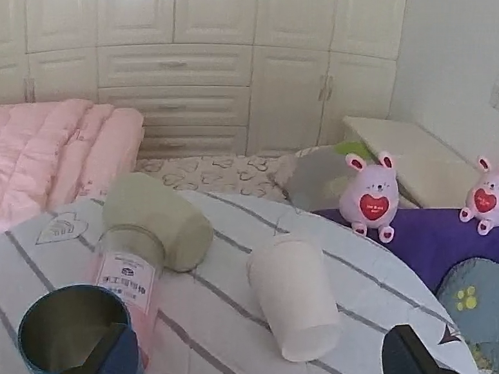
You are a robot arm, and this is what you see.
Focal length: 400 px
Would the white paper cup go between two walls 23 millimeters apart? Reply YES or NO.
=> NO
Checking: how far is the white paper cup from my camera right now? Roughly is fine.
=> ~317 millimeters
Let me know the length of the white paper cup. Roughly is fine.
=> ~104 millimeters
